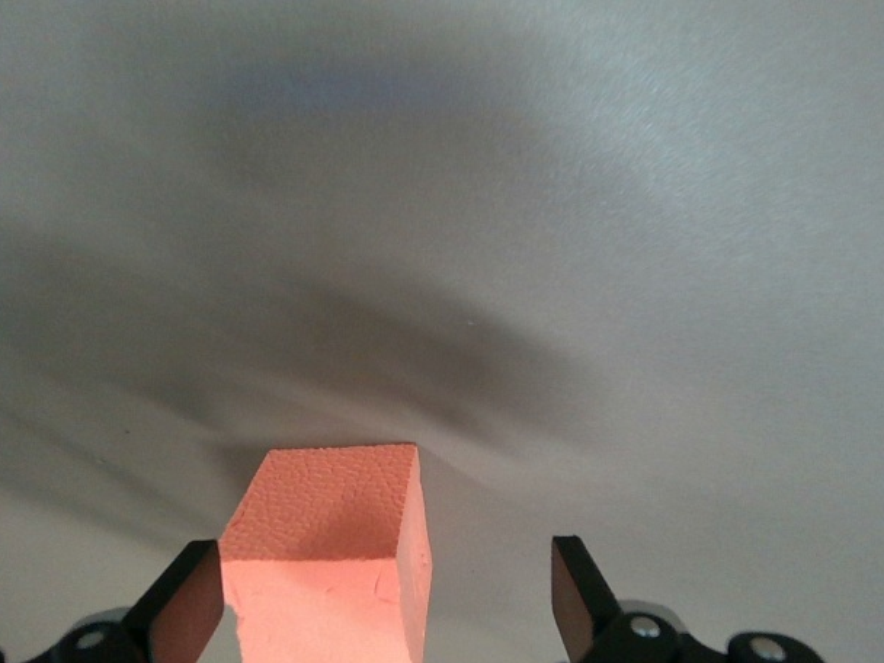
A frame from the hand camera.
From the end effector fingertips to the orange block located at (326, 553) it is 1.8 cm.
